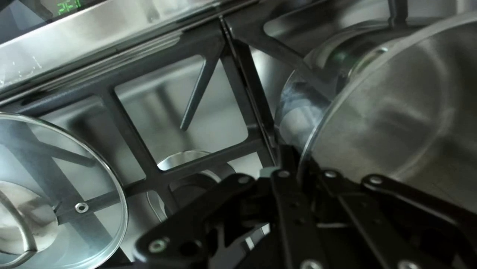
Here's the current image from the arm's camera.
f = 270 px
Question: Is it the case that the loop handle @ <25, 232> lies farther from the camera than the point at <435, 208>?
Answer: yes

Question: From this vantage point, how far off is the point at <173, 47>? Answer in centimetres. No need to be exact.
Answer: The z-distance from the camera to the point at <173, 47> is 21 cm.

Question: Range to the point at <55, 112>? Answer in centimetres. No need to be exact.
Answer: From the viewpoint of this photo, the point at <55, 112> is 23 cm away.

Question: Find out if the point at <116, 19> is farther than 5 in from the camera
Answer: yes

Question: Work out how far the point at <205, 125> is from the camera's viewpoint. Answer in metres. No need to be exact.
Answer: From where the picture was taken, the point at <205, 125> is about 0.29 m away.

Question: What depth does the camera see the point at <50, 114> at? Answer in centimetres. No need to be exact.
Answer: The camera sees the point at <50, 114> at a depth of 23 cm.

